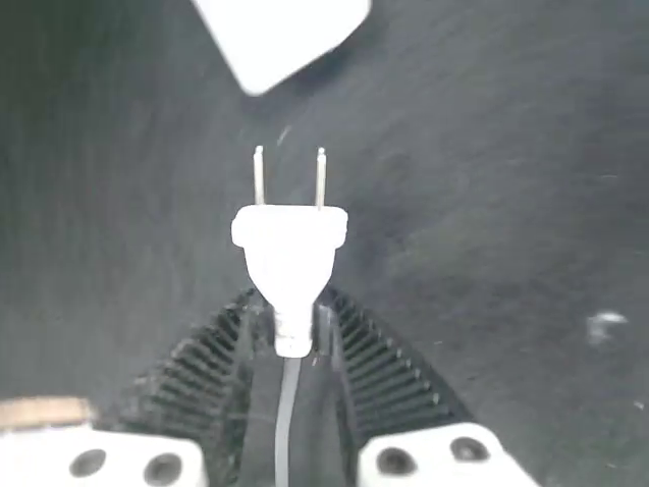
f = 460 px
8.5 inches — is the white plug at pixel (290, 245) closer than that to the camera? yes
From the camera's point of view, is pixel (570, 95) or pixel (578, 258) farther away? pixel (578, 258)
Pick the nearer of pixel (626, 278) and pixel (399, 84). pixel (399, 84)
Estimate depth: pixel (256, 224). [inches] 4.1
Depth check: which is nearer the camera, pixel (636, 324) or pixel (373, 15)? pixel (373, 15)
